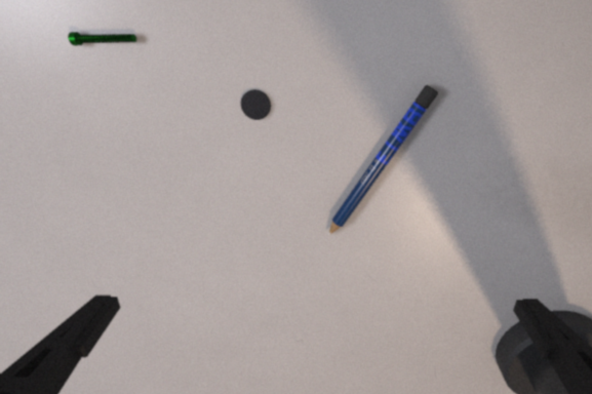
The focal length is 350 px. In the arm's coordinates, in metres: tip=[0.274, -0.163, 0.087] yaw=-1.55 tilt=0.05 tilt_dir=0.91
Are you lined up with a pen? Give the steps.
Pen: pixel (384, 156)
Going straight down, the gripper lands at: (330, 137)
Gap right in the picture ≈ 0.036 m
Gap up in the picture ≈ -0.010 m
Picture right, in the arm's axes = (cos(yaw), sin(yaw)) = (cos(-1.55), sin(-1.55)) = (0.021, -1.000)
Picture up, in the arm's axes = (-sin(yaw), cos(yaw)) = (1.000, 0.021)
Move = gap right × picture right + gap up × picture up = 0.036 × (0.021, -1.000) + (-0.010) × (1.000, 0.021) = (-0.009, -0.036) m
New position = tip + move = (0.274, -0.163) + (-0.009, -0.036) = (0.265, -0.199) m
Length of the move = √((-0.009)² + (-0.036)²) = 0.037 m
Lined up (within 0.02 m)? 0.037 ≥ 0.02, so no
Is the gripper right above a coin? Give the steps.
Coin: pixel (255, 105)
Going straight down, the gripper lands at: (330, 137)
Gap right in the picture ≈ -0.049 m
Gap up in the picture ≈ 0.020 m
Picture right, in the arm's axes = (cos(yaw), sin(yaw)) = (cos(-1.55), sin(-1.55)) = (0.021, -1.000)
Picture up, in the arm's axes = (-sin(yaw), cos(yaw)) = (1.000, 0.021)
Move = gap right × picture right + gap up × picture up = -0.049 × (0.021, -1.000) + 0.020 × (1.000, 0.021) = (0.019, 0.049) m
New position = tip + move = (0.274, -0.163) + (0.019, 0.049) = (0.293, -0.114) m
Length of the move = √(0.019² + 0.049²) = 0.053 m
Lined up (within 0.02 m)? 0.053 ≥ 0.02, so no
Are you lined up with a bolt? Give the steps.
Bolt: pixel (101, 38)
Going straight down, the gripper lands at: (330, 137)
Gap right in the picture ≈ -0.137 m
Gap up in the picture ≈ 0.059 m
Picture right, in the arm's axes = (cos(yaw), sin(yaw)) = (cos(-1.55), sin(-1.55)) = (0.021, -1.000)
Picture up, in the arm's axes = (-sin(yaw), cos(yaw)) = (1.000, 0.021)
Move = gap right × picture right + gap up × picture up = -0.137 × (0.021, -1.000) + 0.059 × (1.000, 0.021) = (0.056, 0.138) m
New position = tip + move = (0.274, -0.163) + (0.056, 0.138) = (0.330, -0.025) m
Length of the move = √(0.056² + 0.138²) = 0.149 m
Lined up (within 0.02 m)? 0.149 ≥ 0.02, so no
